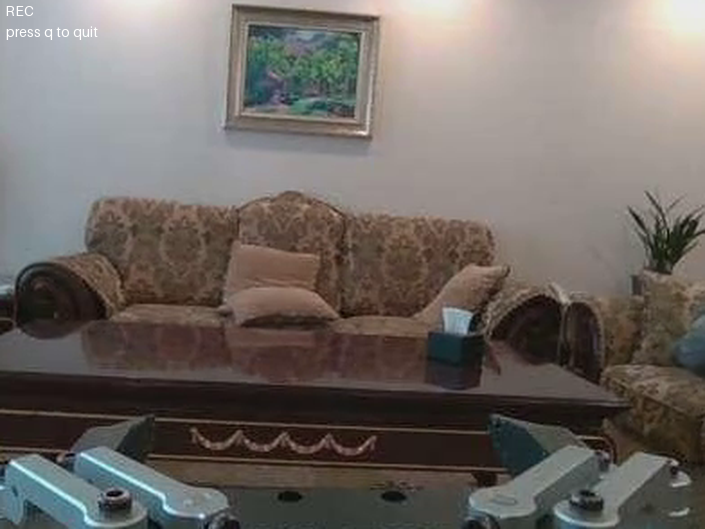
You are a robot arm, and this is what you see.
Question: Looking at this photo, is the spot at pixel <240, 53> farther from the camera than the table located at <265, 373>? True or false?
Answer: True

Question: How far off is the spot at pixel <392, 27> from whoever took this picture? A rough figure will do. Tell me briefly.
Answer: The camera is 13 feet from the spot at pixel <392, 27>.

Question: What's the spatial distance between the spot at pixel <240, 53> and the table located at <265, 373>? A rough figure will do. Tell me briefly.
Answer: Looks like 8 feet.

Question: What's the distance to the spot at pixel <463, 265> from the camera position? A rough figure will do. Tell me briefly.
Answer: That's 12 feet.

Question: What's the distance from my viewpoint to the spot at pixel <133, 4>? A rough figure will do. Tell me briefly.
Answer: 12 feet.

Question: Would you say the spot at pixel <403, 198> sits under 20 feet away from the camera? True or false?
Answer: True

